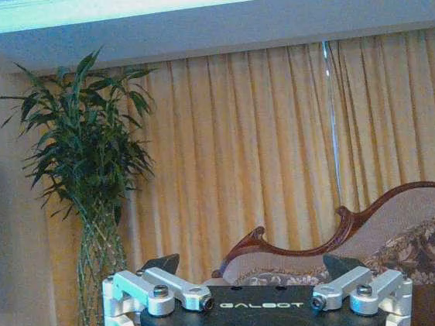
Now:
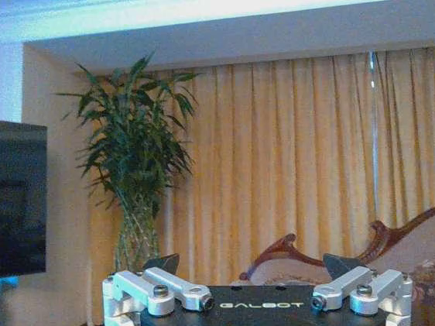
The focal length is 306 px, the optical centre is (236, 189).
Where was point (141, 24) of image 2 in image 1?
[84, 18]
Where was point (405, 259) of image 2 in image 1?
[370, 241]
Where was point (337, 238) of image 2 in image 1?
[304, 227]
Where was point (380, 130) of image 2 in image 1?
[338, 117]
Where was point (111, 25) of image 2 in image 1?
[50, 19]
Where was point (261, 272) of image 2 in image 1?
[233, 268]
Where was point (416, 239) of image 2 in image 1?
[379, 221]
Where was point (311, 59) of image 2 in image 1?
[266, 50]
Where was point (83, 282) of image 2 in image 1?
[45, 298]
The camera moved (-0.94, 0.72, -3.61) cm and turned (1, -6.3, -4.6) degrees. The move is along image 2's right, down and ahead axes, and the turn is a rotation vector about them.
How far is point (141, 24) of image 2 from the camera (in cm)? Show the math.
In image 1: (84, 18)
Lens distortion: small
Without the rotation = (84, 18) rotated by (-1, 6.3, 4.6) degrees = (138, 23)
Parallax in x = 138 − 141 = -3 px, too small to triangulate
Depth by eye ≈ 199.2 cm
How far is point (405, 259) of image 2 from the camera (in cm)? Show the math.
In image 1: (370, 241)
Lens distortion: small
Without the rotation = (370, 241) rotated by (-1, 6.3, 4.6) degrees = (408, 262)
Parallax in x = 408 − 405 = 3 px, too small to triangulate
Depth by eye ≈ 185.8 cm
